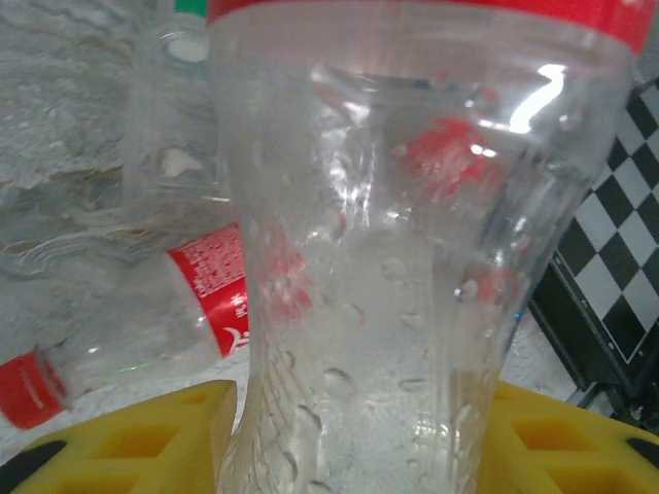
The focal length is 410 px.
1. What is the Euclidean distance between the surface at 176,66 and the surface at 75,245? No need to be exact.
They're about 13 cm apart.
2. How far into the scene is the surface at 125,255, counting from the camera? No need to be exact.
It's about 23 cm away.
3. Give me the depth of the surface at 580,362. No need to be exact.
That's 33 cm.
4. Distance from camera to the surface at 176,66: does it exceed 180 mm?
yes
